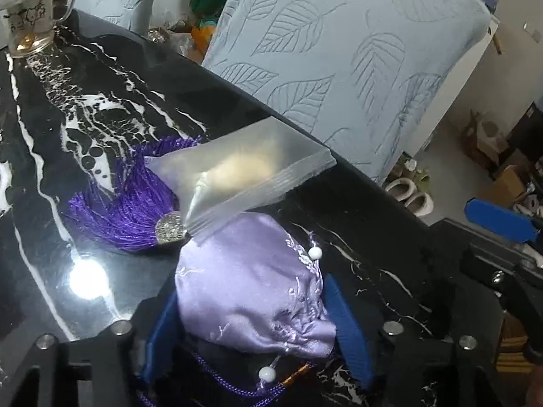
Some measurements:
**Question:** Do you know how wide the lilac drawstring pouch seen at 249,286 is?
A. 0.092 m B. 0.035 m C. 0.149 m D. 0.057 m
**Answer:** D

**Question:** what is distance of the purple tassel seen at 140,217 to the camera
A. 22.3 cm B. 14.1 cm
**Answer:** B

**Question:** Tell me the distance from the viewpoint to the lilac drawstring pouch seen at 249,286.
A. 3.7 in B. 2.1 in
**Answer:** A

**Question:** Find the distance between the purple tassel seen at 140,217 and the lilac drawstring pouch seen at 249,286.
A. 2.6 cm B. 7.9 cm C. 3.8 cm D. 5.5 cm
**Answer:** B

